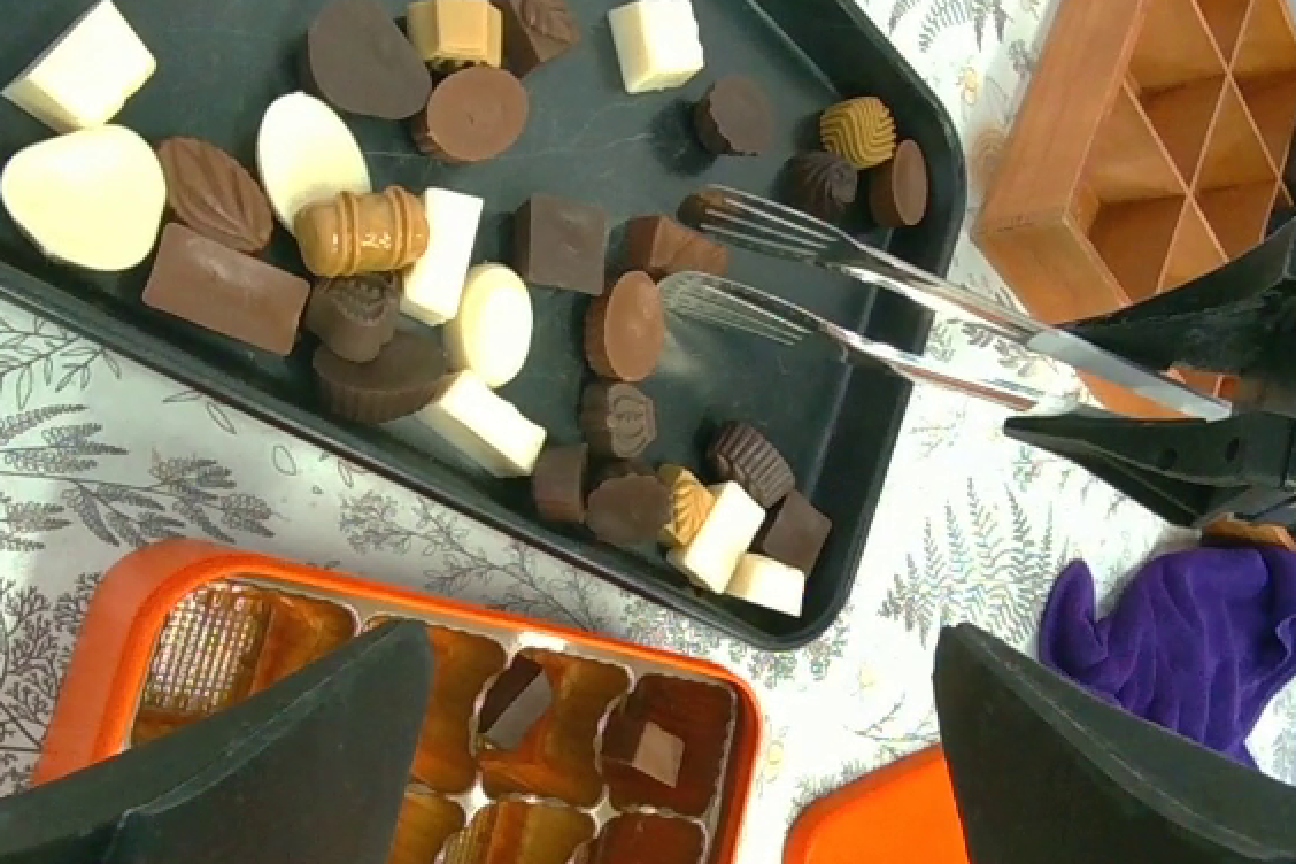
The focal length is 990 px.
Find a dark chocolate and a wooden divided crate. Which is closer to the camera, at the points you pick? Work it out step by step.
Dark chocolate: pixel (214, 286), depth ~ 24.1 cm
Wooden divided crate: pixel (1134, 194), depth ~ 51.5 cm
Compare the depths: 24.1 < 51.5
Answer: dark chocolate
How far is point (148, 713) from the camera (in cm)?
24.9
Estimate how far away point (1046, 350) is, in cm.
36.8
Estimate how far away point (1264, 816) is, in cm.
7.6
